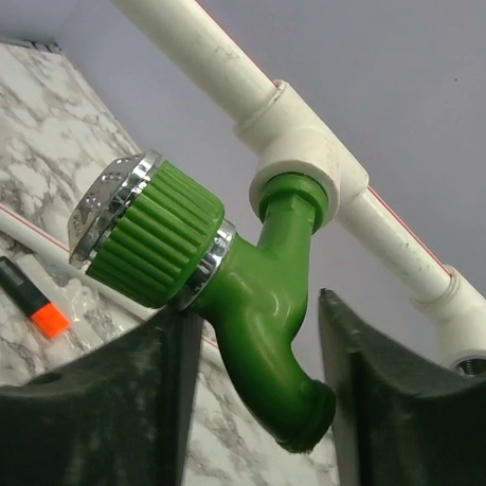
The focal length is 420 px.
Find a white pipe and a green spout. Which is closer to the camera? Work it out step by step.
White pipe: pixel (174, 21), depth ≈ 16.6 cm
Green spout: pixel (254, 301), depth ≈ 12.0 cm
Compare the depths: 12.0 < 16.6
Answer: green spout
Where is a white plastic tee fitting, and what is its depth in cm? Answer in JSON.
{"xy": [473, 334], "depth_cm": 23.3}
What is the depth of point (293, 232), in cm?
14.9
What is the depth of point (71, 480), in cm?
6.7
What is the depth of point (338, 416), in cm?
12.3
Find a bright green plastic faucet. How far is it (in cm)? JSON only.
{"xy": [153, 235], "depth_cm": 10.7}
